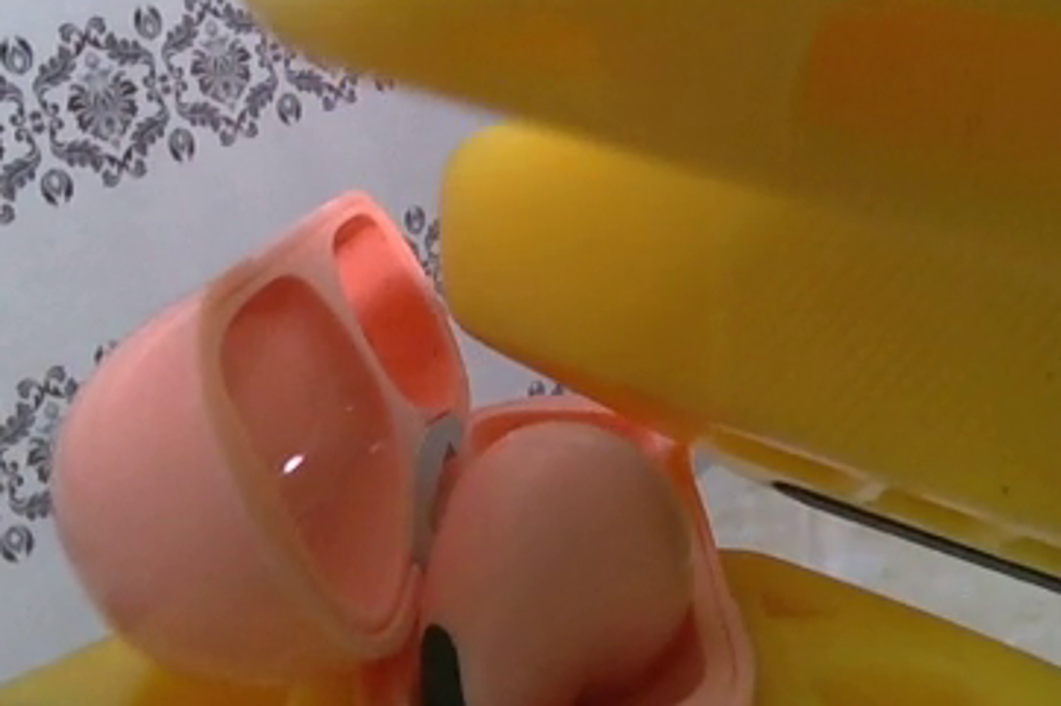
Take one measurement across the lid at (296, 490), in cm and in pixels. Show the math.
True span ≈ 2.1 cm
Edge pixels: (174, 309), (401, 647)
Span in the image = √((401 − 174)² + (647 − 309)²) = 407 px
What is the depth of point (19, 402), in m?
0.47
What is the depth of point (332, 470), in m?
0.07
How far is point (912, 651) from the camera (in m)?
0.07
